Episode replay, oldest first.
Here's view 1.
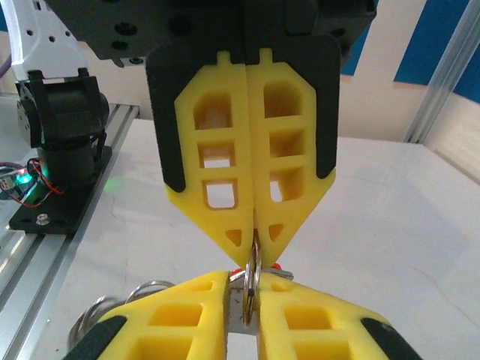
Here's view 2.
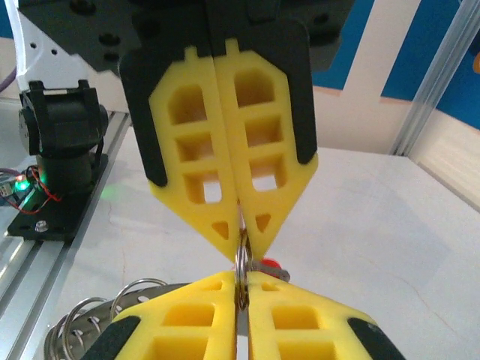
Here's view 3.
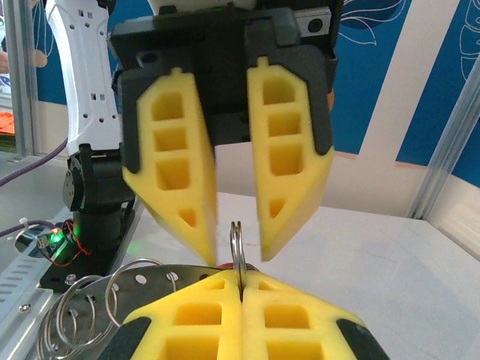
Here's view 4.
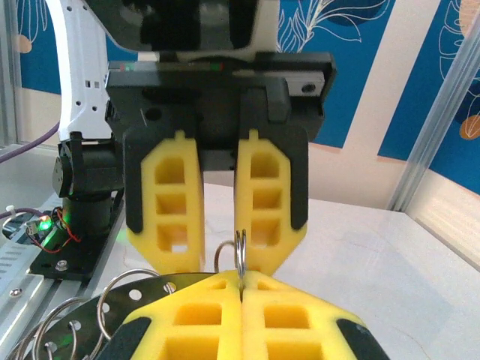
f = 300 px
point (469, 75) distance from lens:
713 mm.
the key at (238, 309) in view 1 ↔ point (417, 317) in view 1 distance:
298 mm.
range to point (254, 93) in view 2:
90 mm.
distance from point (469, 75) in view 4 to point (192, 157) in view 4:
873 mm.
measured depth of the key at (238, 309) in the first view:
96 mm.
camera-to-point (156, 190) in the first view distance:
420 mm.
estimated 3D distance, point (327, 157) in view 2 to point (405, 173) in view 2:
190 mm.
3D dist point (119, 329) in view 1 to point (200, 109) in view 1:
57 mm.
